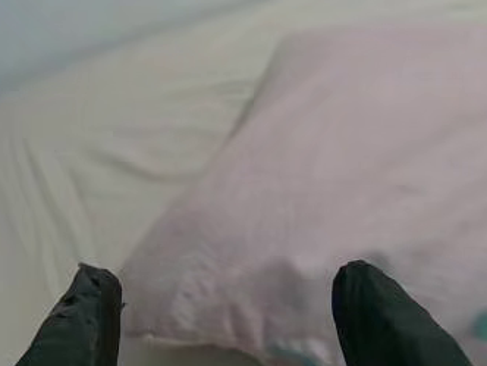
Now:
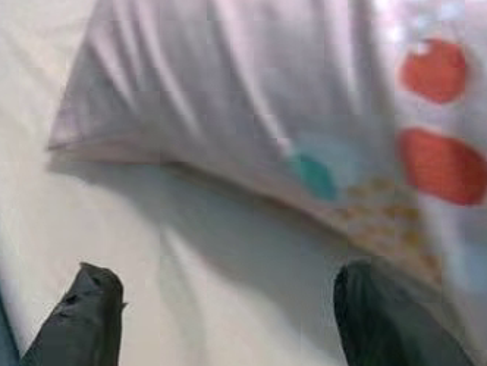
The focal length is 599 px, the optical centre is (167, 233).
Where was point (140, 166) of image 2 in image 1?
hidden
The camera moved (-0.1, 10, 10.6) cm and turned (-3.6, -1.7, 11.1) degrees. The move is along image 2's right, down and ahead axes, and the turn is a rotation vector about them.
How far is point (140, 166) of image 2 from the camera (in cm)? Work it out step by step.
Match in image 1: hidden, so can't triangulate
Estimated depth ≈ 45.1 cm
